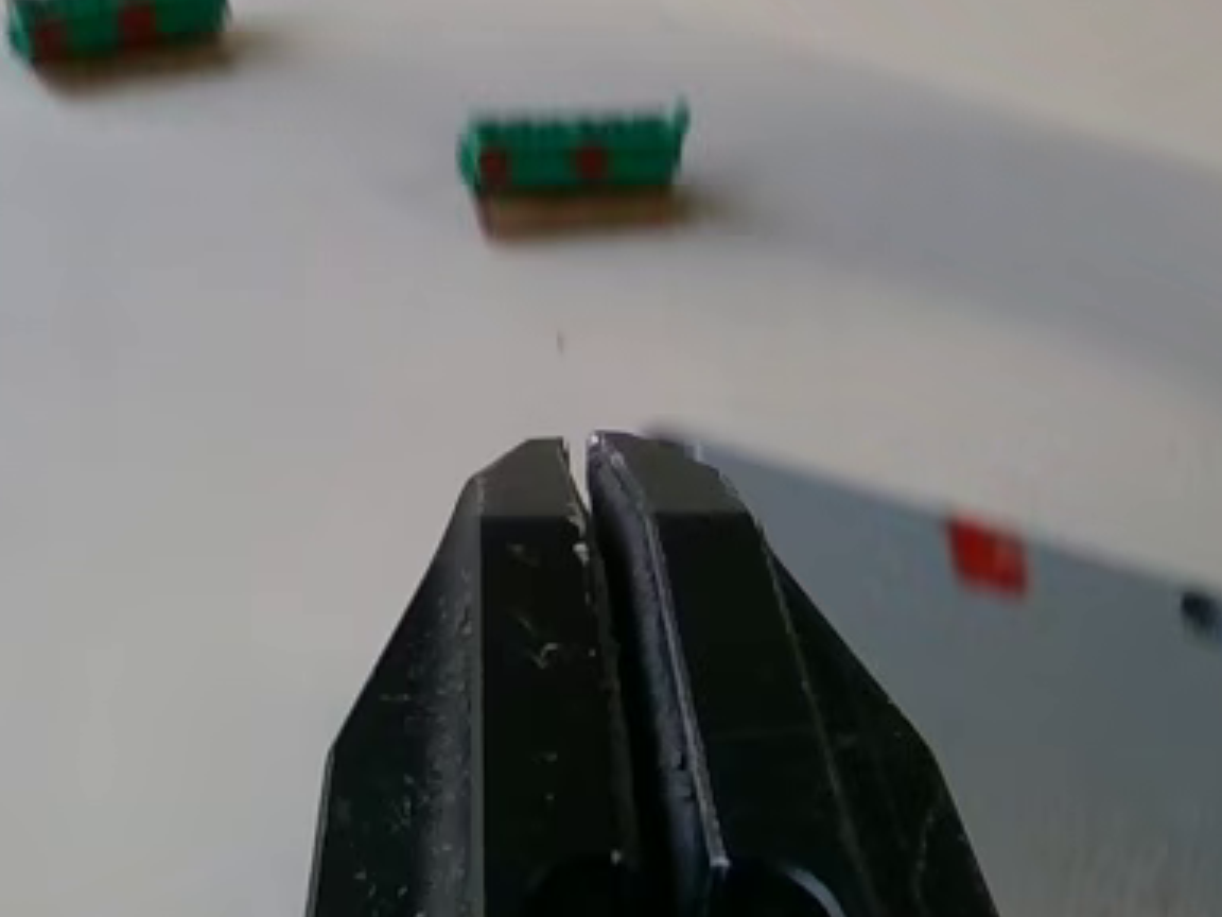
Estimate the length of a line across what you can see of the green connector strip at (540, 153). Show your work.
Physical span ~ 4.6 cm
Endpoints: (459, 159), (678, 145)
Apparent span = sqrt((678 - 459)**2 + (159 - 145)**2) = 219 px
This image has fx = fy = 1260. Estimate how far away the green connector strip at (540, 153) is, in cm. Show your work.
Distance from the camera = focal length * physical span / apparent span = 1260 * 4.6 / 219 = 26.5 cm
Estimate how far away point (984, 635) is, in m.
0.144
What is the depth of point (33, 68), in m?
0.271
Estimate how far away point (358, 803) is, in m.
0.063
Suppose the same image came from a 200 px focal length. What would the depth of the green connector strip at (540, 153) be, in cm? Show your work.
Distance from the camera = focal length * physical span / apparent span = 200 * 4.6 / 219 = 4.2 cm
